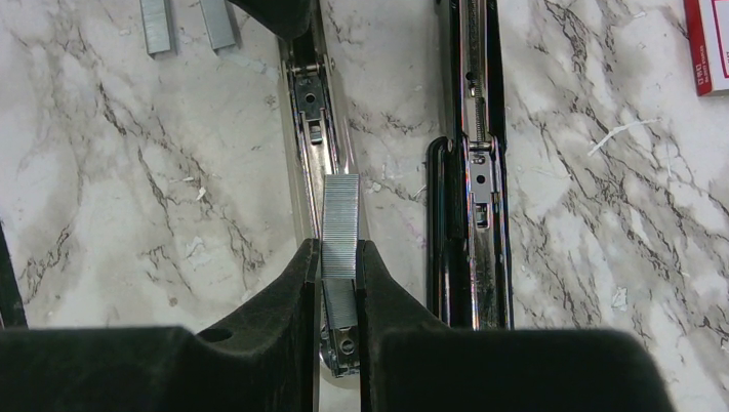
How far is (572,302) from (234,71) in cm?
20.4

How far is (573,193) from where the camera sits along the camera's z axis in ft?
0.727

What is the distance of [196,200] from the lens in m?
0.219

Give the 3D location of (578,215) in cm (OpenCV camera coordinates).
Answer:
(10.6, 0.5, 22.1)

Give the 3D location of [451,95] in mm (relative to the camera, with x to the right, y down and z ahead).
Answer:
(40, -51, 204)

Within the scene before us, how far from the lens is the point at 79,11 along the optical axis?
0.741 feet

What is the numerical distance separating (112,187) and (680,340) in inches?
11.35

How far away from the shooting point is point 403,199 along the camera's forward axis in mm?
220

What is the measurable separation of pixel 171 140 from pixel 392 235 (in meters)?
0.120

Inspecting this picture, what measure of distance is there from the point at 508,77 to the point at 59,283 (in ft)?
0.805

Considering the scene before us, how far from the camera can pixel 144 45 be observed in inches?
8.85

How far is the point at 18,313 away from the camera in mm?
215

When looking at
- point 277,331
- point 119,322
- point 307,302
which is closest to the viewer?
point 277,331

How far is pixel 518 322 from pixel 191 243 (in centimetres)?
16.3

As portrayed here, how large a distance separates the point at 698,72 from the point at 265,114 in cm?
22.2

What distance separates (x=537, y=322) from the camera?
0.216m

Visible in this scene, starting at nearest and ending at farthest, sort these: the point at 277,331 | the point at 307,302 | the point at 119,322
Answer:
the point at 277,331
the point at 307,302
the point at 119,322

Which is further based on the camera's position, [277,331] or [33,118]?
[33,118]

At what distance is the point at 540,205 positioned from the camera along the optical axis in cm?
22.1

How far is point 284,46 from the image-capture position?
199 millimetres

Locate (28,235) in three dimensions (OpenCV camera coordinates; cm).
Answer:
(-16.7, 1.4, 21.6)

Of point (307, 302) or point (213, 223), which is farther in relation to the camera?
point (213, 223)
